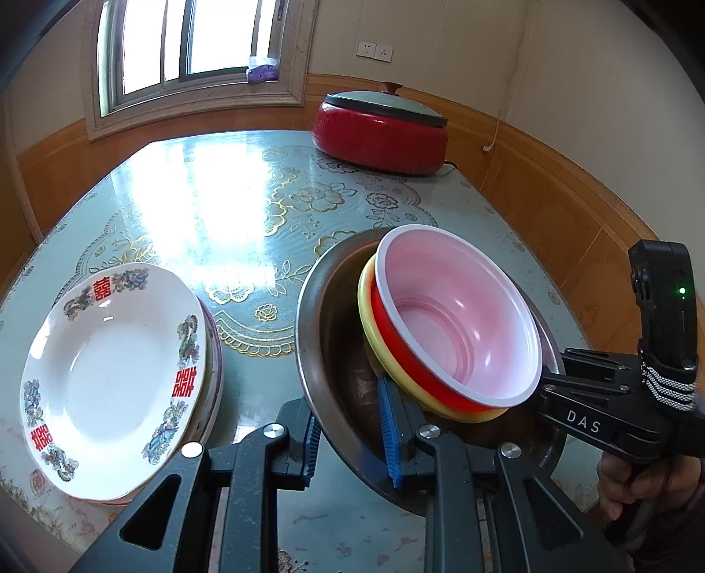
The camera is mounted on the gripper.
the yellow bowl at (375,348) z-depth - 11.2 cm
nearest pick (the steel bowl at (315,335), the grey lid at (389,103)) - the steel bowl
the spot at (517,390) distance from viewpoint - 11.2 cm
